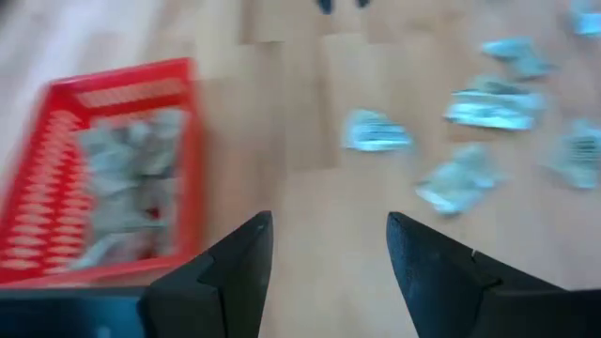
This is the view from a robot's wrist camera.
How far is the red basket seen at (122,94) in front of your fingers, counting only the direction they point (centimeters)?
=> 14.5 centimeters
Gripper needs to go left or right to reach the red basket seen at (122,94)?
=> Left
